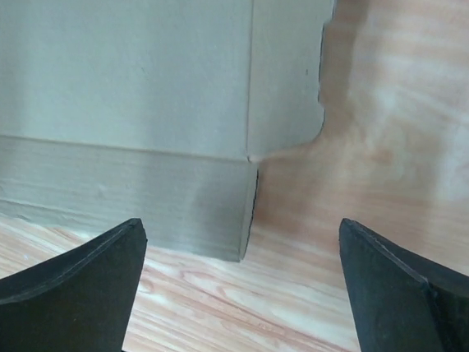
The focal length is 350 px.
How much approach distance remains between the fingertips and the paper box near x=121, y=96?
A: 0.13m B: 0.07m
Answer: B
What lateral offset separates the paper box near x=121, y=96 from the gripper's fingertips?
A: right 0.06m B: left 0.06m
Answer: B
